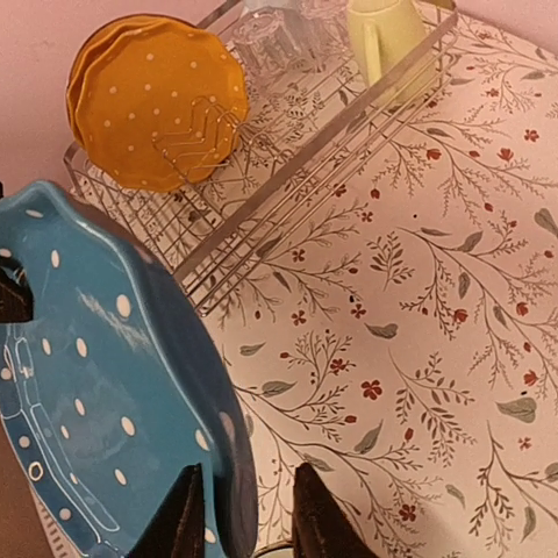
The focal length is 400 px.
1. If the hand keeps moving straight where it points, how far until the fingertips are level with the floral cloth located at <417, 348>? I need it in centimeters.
17.8 cm
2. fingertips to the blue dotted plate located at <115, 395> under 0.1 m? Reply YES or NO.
YES
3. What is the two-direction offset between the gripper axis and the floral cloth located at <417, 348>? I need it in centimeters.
right 14.0 cm and down 8.9 cm
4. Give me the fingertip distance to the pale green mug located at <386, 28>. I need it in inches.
13.9 in
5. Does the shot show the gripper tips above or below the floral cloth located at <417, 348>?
below
